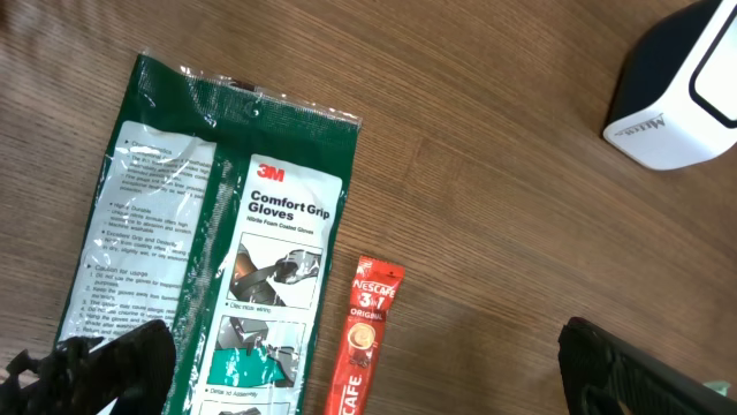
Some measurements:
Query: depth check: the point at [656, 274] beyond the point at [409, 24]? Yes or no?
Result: Yes
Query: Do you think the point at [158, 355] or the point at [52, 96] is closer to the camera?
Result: The point at [158, 355]
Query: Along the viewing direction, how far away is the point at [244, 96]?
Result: 231mm
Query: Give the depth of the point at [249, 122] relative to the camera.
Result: 228mm
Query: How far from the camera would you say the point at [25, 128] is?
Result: 196mm
